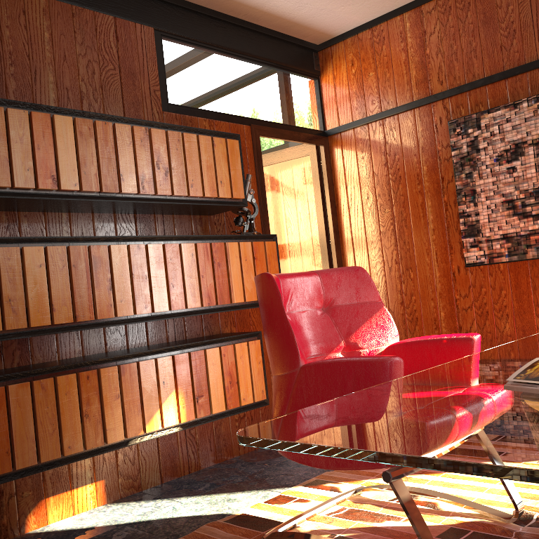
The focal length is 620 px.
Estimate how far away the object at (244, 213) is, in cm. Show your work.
Edges: (247, 174), (246, 232)
Real size ≈ 32.3 cm
Size in pixels = √((247 − 246)² + (232 − 174)²) = 58 px
Depth = focal length × real size ÷ size in pixels = 620 × 32.3 ÷ 58 = 345.3 cm
